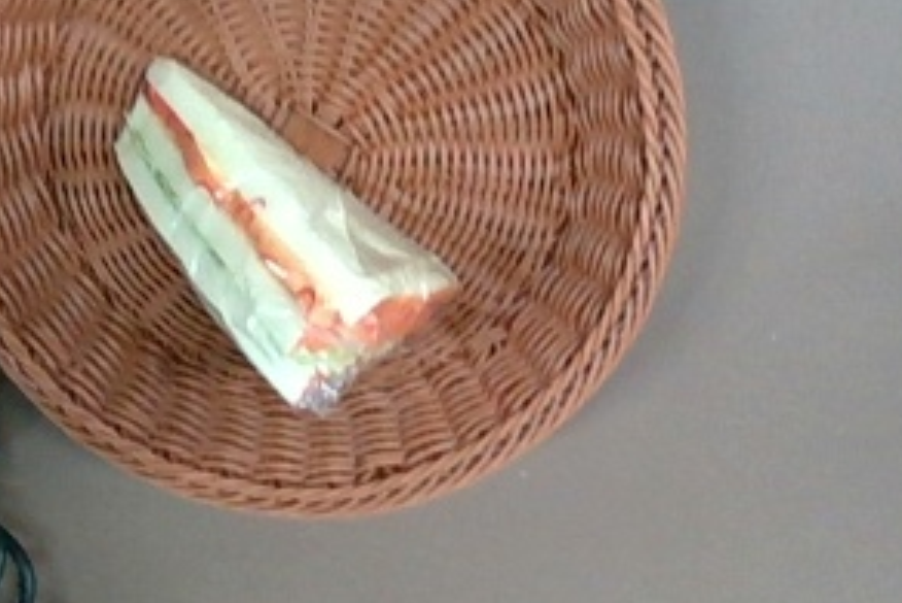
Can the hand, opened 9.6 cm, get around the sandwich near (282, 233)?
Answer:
yep
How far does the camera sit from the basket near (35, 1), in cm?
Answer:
The camera is 46.5 cm from the basket near (35, 1).
